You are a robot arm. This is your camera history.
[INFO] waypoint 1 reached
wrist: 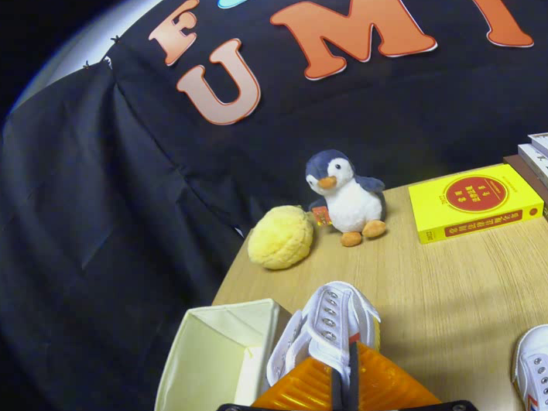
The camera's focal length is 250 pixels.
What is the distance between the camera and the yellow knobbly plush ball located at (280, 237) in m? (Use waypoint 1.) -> 0.535 m
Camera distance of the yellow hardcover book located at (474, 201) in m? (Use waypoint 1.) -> 0.371 m
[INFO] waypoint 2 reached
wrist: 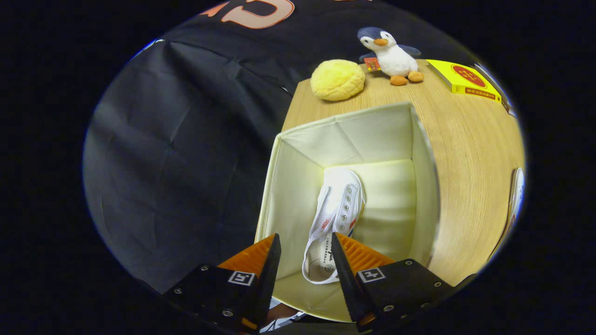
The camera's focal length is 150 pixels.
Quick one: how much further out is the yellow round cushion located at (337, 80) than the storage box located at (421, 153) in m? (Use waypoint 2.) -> 0.169 m
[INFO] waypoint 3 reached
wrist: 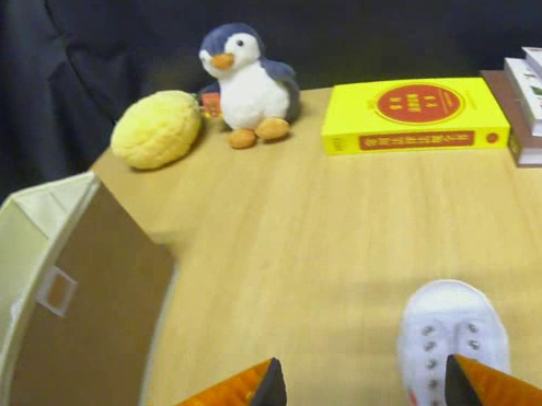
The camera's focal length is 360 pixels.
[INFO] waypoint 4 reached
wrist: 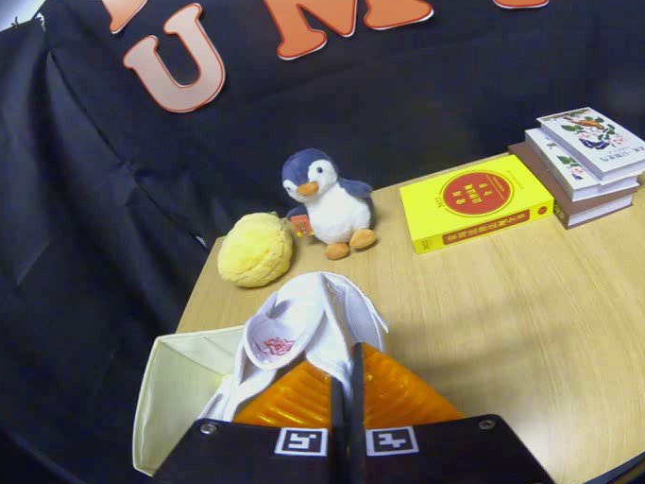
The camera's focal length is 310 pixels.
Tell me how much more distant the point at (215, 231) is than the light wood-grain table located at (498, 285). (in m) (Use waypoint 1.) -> 0.837 m
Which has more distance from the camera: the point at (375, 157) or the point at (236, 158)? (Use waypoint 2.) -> the point at (236, 158)
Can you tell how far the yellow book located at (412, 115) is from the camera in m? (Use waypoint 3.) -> 0.458 m
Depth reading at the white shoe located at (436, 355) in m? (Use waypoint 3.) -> 0.207 m
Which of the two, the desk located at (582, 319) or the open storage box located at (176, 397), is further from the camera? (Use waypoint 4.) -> the open storage box
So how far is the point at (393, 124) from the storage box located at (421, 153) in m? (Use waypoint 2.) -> 0.050 m
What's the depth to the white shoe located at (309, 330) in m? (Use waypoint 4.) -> 0.146 m
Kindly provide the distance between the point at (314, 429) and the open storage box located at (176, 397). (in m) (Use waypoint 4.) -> 0.388 m
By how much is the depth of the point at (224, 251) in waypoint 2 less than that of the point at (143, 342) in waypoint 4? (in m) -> 0.239 m
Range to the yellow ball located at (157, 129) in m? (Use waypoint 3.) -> 0.563 m
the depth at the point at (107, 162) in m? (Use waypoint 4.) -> 0.821 m
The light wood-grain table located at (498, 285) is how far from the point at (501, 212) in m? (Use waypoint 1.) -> 0.160 m
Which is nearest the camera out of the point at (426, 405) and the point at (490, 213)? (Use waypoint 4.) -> the point at (426, 405)
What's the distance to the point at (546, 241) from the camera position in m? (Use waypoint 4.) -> 0.394 m
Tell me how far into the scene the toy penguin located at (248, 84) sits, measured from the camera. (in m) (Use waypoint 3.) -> 0.532 m
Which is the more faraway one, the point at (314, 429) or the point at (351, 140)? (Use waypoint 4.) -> the point at (351, 140)
